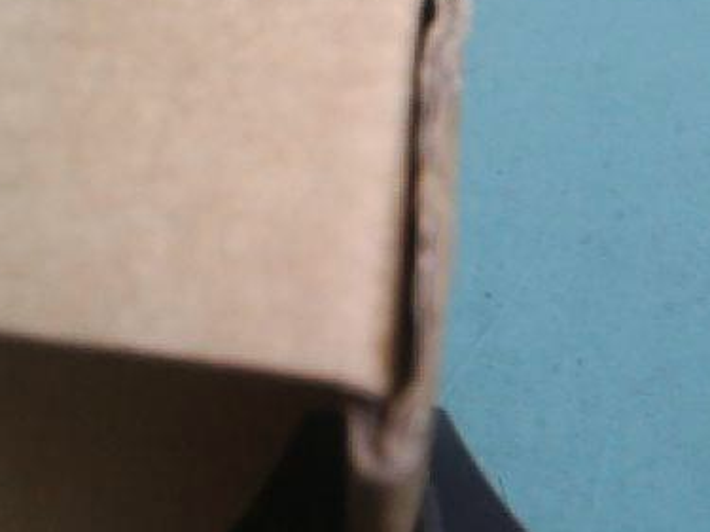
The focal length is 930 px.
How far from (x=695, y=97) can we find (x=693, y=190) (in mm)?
33

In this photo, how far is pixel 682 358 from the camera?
0.874 ft

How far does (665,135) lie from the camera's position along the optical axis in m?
0.292

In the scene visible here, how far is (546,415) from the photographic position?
25.9cm

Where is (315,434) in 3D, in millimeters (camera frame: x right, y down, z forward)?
(-5, 20, 110)

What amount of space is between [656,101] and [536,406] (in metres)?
0.108

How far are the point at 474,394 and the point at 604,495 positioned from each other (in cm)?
4.3

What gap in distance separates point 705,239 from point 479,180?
6.9 cm

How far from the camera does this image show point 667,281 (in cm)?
27.5

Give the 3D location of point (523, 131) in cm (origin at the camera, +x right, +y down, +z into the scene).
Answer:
(5.3, -4.2, 29.0)

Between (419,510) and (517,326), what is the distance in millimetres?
179

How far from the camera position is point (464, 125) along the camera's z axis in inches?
11.41

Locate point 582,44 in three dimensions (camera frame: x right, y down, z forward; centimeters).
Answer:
(7.4, -7.2, 30.3)

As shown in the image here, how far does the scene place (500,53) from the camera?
0.985ft

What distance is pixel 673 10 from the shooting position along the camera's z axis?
30.9 centimetres

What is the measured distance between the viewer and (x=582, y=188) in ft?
0.932

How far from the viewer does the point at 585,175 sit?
0.286 metres
